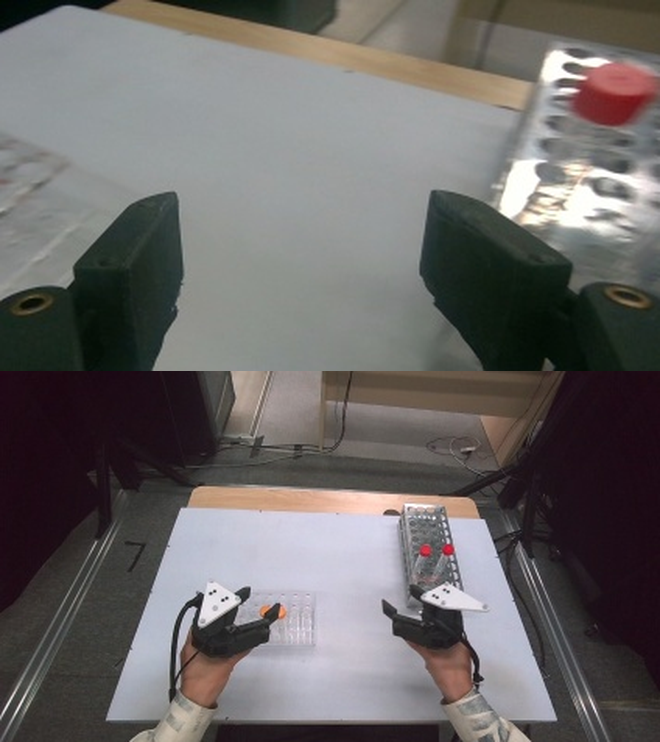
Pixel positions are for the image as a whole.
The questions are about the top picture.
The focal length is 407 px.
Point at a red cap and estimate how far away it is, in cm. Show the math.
Pixel: (616, 90)
Edges: (601, 124), (629, 63)
Size in pixels = √((629 - 601)² + (124 - 63)²) = 67 px
Real size ≈ 2.2 cm
Distance from the camera = focal length × real size / size in pixels = 407 × 2.2 / 67 = 13.4 cm
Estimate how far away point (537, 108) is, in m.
0.228
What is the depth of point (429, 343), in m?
0.211
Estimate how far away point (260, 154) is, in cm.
31.9
